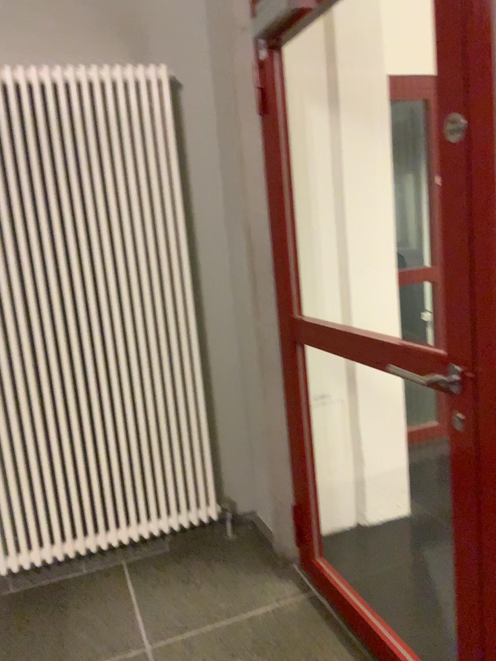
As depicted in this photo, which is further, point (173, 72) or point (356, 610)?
point (173, 72)

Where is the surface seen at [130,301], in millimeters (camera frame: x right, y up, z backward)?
(-500, 123, -2403)

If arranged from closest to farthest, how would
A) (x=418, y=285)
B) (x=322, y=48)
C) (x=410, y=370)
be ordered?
(x=410, y=370)
(x=322, y=48)
(x=418, y=285)

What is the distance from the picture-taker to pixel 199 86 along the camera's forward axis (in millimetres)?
2445

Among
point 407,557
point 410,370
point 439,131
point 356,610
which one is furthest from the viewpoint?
point 407,557

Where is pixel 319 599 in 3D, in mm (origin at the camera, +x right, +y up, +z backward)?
(277, -1039, -2200)

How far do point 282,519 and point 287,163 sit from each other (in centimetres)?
152

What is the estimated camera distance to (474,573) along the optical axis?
1337mm

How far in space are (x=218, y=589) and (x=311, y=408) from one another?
33.3 inches

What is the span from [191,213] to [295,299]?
2.37ft

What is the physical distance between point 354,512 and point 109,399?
1257mm

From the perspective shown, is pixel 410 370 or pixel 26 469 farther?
pixel 26 469

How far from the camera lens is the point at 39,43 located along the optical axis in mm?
2217

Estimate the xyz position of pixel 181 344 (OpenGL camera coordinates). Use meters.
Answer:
(-0.29, -0.06, -2.48)

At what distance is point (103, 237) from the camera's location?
2.33m

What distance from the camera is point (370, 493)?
2.69 m

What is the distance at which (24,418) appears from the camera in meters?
2.30

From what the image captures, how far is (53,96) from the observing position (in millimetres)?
2194

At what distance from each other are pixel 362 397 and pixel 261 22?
1596mm

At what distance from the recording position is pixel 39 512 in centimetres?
239

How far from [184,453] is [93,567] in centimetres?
64

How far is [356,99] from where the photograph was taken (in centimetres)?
238

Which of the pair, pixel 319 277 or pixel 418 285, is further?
pixel 418 285
